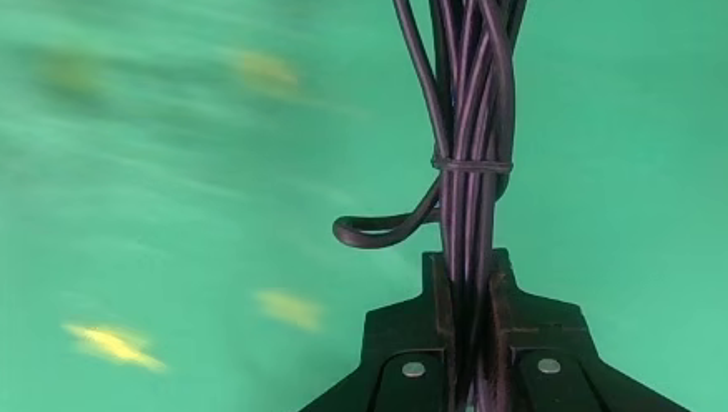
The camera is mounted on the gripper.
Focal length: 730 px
Give me the depth of the surface at (557,377). 10.8cm.
What is the depth value of the surface at (609,334)? 28.8cm.
Let me know the depth of the surface at (100,311). 23.6cm.
Estimate the real-world distance between the surface at (100,311) and the surface at (123,283). 1.2cm.
Estimate depth: the surface at (550,323). 12.5cm.
Find the depth of the surface at (123,283). 23.6cm.
